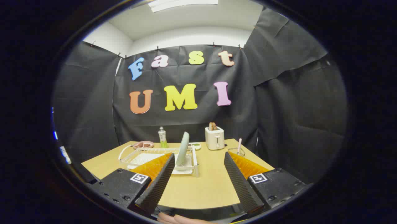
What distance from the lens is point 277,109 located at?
0.715 meters

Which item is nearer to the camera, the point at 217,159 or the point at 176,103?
the point at 217,159

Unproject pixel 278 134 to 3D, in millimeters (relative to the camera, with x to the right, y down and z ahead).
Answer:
(715, 219, 703)

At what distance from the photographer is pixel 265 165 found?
1.295 ft

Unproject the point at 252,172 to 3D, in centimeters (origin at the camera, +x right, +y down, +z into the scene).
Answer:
(5.6, 7.3, 8.0)

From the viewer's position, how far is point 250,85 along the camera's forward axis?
1.101 meters

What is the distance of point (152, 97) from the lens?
1064mm

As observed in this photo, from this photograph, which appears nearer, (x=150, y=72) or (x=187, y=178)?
(x=187, y=178)

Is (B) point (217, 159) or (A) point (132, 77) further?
(A) point (132, 77)

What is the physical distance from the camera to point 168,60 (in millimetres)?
1075

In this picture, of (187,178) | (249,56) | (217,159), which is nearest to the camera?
(187,178)

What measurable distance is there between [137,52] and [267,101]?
6.430ft

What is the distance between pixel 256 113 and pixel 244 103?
0.206m

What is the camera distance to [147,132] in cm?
103.7

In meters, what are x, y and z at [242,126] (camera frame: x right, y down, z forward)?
(0.482, 0.157, 1.112)

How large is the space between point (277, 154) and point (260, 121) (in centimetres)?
49.6

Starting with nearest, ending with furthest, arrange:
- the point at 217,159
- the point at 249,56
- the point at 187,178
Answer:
the point at 187,178
the point at 217,159
the point at 249,56

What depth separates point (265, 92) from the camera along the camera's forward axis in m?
0.879

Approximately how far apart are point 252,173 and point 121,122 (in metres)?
1.396

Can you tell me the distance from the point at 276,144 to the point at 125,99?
1.800 m

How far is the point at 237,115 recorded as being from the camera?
1.124 meters

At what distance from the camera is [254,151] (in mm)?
1109

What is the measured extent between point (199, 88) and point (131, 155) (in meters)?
1.010
